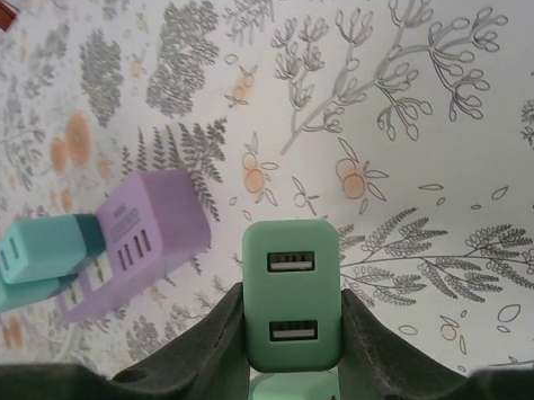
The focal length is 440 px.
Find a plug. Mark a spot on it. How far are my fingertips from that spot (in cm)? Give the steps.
Where the fingertips would meet: at (296, 296), depth ≈ 14.9 cm
Plug: at (291, 257), depth ≈ 11.7 cm
Ahead = object depth − fingertip depth = 11.7 − 14.9 = -3.2 cm
Right of the fingertips ≈ -0.1 cm
Down from the fingertips ≈ -1.4 cm
Distance = √(ahead² + right² + down²) = √((-3.2)² + (-0.1)² + (-1.4)²) = 3.5 cm
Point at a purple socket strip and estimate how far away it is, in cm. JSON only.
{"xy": [153, 221], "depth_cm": 22.7}
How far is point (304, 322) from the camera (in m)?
0.116
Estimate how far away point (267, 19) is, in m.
0.199
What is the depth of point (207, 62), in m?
0.229
